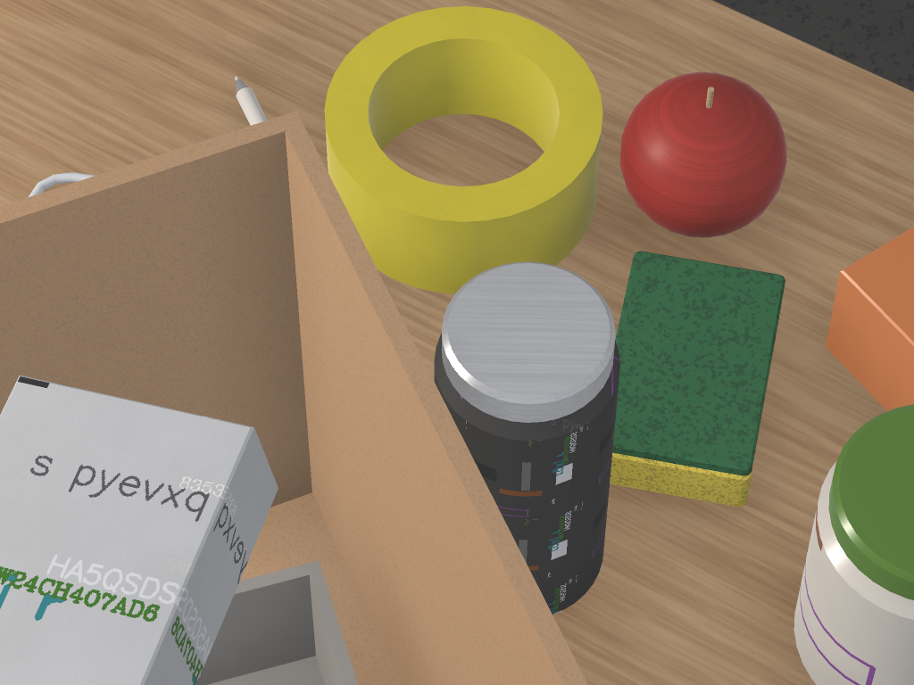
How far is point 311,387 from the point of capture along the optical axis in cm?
99.0

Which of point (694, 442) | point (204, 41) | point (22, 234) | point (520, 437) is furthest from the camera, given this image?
point (204, 41)

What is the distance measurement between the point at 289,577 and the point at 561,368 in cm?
12.8

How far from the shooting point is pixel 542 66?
112.5 centimetres

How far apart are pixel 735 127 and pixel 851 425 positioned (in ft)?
0.409

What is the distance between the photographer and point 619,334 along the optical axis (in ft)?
3.522

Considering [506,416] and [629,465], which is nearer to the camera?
[506,416]

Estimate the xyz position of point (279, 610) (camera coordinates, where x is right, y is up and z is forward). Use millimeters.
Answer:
(-62, -94, 985)

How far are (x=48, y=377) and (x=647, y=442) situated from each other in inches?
9.28

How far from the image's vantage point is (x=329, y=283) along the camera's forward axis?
35.34 inches

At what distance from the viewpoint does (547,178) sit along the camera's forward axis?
109.3 cm

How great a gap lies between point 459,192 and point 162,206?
221 mm

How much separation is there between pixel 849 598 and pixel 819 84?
0.303 m

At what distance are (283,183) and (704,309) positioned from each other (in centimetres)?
23.5

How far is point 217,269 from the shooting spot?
0.928m

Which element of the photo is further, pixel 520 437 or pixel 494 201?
pixel 494 201

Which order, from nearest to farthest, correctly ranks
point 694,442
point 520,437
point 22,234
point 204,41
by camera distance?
1. point 22,234
2. point 520,437
3. point 694,442
4. point 204,41

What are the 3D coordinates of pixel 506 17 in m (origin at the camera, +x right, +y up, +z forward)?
(0.020, 0.132, 1.140)

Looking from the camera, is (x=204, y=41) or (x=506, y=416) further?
(x=204, y=41)

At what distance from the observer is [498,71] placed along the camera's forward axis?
114.6cm

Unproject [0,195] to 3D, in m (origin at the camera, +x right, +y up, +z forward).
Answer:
(-0.187, 0.060, 1.148)

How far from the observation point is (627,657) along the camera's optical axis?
1.026 m

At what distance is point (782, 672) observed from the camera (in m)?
1.023
